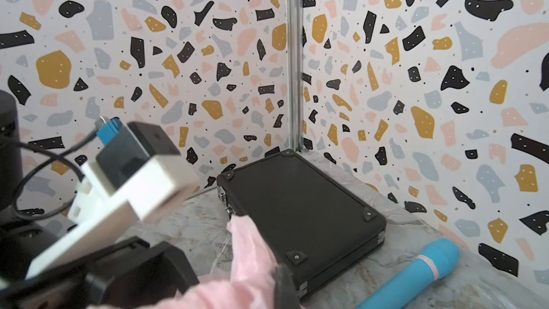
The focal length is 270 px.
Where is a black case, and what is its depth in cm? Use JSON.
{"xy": [318, 226], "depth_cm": 45.8}
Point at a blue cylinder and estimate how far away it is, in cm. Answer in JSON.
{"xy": [435, 262], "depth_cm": 41.4}
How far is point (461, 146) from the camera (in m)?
0.469
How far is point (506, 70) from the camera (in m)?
0.394
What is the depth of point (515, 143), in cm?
40.5
